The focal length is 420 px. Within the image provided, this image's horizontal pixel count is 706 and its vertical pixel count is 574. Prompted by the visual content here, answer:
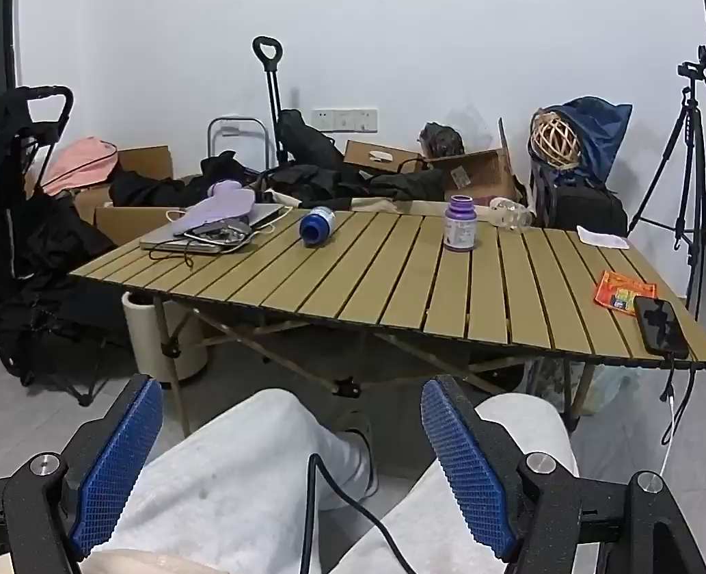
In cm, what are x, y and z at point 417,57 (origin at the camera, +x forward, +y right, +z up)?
(133.9, 25.4, 80.9)

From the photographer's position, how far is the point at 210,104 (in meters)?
1.611

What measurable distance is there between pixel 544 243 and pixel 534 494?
0.861m

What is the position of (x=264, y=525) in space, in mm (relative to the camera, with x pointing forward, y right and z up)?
(307, -67, -201)

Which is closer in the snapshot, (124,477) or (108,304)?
(124,477)

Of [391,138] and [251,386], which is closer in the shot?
[251,386]

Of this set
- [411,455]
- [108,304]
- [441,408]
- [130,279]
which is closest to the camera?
[441,408]

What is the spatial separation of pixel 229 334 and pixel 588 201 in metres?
0.944

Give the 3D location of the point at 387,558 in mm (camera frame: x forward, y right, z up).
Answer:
(259, 31, -196)

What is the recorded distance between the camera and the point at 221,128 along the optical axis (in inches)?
64.88

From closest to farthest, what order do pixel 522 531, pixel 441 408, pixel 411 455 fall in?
pixel 522 531
pixel 441 408
pixel 411 455

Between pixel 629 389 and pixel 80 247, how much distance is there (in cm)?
175.4

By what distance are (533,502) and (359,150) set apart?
119.4 cm

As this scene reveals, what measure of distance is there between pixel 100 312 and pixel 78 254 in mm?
194

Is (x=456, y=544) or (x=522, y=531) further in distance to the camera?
(x=456, y=544)

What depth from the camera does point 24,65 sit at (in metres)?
1.343

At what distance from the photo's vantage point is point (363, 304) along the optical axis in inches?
24.34

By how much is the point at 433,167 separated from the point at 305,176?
38.5 centimetres

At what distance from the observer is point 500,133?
3.943 ft

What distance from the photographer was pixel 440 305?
609 mm

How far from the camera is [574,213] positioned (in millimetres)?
963

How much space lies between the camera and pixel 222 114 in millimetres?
1617

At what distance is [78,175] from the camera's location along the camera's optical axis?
151.1 centimetres
